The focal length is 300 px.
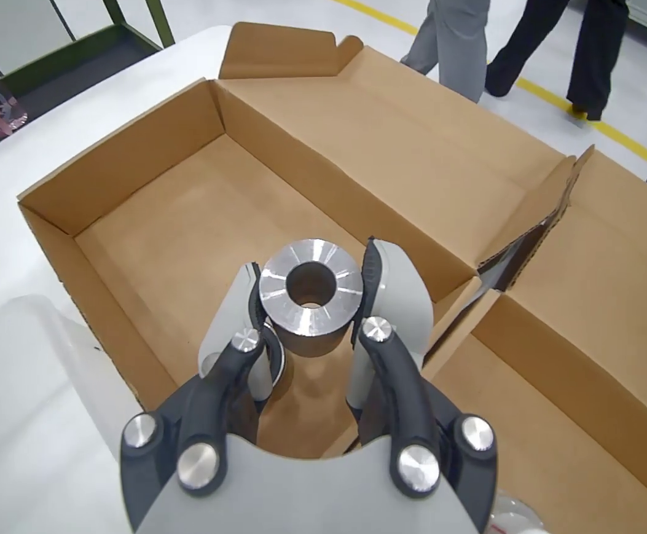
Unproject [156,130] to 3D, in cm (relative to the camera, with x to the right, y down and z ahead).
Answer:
(-16.7, -13.5, 28.2)

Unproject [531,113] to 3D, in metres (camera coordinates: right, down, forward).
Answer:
(0.893, -0.662, 1.215)

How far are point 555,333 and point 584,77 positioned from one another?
142.0cm

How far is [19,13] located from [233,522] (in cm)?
200.4

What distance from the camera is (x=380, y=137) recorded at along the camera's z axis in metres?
0.296

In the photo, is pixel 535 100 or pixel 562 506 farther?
pixel 535 100

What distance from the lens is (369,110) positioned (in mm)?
344

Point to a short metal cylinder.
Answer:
[310, 310]

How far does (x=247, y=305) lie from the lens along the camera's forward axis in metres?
0.103

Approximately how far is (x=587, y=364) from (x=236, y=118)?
35.9cm

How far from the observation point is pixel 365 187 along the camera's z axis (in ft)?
0.746

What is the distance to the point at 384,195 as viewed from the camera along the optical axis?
22.6 centimetres

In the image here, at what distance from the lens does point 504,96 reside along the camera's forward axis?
49.49 inches

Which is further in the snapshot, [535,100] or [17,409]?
[535,100]

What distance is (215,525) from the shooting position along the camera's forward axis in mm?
49

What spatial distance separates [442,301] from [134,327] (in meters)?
0.262

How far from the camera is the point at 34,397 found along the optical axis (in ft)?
0.704

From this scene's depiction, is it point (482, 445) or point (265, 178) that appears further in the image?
point (265, 178)
